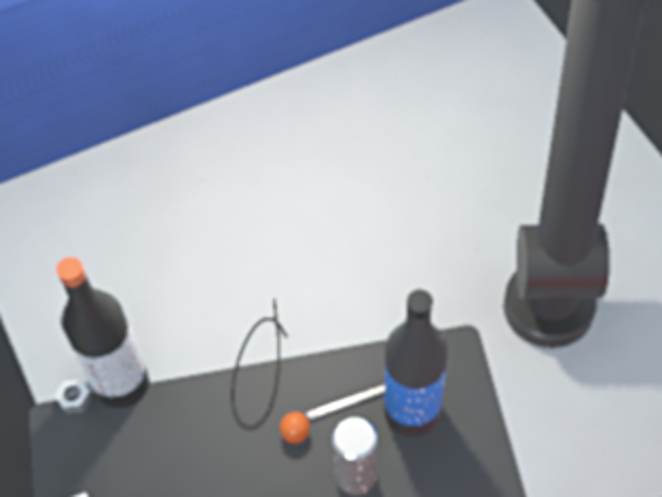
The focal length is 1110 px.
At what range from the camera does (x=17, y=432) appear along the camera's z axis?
2258 mm

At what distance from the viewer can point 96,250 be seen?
1.639 meters

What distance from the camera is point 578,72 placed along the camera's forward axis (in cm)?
119.0

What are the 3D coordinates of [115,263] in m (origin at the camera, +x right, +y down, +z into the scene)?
(-0.313, 0.022, 1.626)

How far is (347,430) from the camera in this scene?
4.355ft

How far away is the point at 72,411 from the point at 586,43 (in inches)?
32.47

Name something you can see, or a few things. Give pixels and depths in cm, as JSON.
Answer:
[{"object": "can", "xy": [356, 455], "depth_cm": 131.1}, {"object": "bottle", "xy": [102, 339], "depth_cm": 134.4}]

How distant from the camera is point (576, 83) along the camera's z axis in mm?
1201

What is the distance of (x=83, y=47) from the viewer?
1576 millimetres

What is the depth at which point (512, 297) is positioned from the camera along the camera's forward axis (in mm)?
1533

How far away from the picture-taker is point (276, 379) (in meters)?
1.510

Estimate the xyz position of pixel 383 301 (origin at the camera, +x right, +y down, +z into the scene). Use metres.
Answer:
(0.076, 0.076, 1.577)
